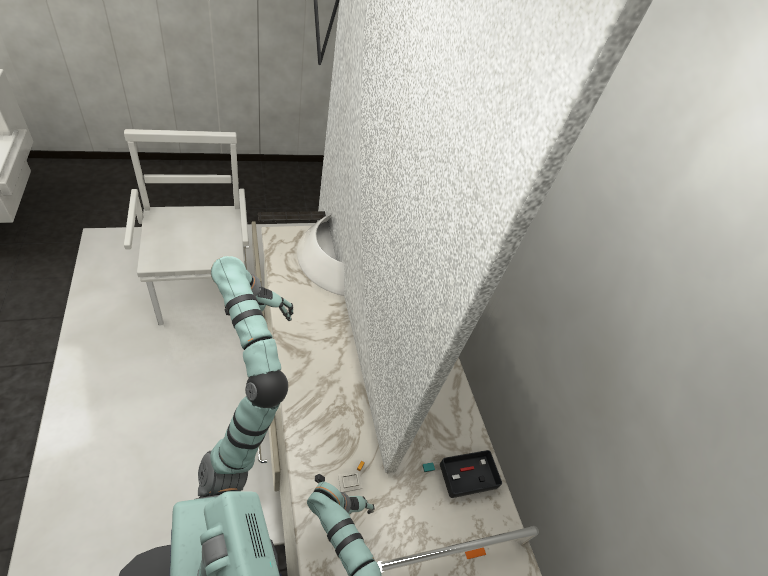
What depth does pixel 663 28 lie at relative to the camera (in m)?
1.163

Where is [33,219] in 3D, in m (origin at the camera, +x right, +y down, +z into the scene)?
(-2.282, -0.446, 3.129)

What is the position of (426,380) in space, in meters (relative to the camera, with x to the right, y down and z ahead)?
(0.103, 0.224, 1.166)

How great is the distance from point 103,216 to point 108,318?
90.9cm

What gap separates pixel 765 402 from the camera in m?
0.988

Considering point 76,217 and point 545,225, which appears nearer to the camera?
point 545,225

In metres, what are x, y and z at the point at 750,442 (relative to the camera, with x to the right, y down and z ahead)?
(0.780, 0.329, 1.023)

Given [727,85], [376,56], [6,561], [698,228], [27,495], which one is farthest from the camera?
[27,495]

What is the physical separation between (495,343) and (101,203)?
2.870m

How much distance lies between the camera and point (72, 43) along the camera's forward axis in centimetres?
300.9

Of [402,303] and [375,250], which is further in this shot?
[375,250]

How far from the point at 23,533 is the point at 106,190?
2.275m

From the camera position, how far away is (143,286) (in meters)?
2.908

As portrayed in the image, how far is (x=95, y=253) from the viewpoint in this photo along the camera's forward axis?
3.004m

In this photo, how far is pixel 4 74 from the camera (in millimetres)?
2758

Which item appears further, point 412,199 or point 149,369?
point 149,369

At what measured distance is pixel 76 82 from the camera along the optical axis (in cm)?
318.6

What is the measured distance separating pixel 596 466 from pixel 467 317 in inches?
34.66

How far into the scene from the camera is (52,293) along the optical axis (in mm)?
2798

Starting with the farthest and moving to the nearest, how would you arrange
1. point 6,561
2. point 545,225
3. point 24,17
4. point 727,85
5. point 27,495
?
1. point 24,17
2. point 27,495
3. point 6,561
4. point 545,225
5. point 727,85

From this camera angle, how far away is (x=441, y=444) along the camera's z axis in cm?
168.4

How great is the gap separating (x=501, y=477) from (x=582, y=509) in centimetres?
26.6

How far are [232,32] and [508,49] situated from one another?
3.013m
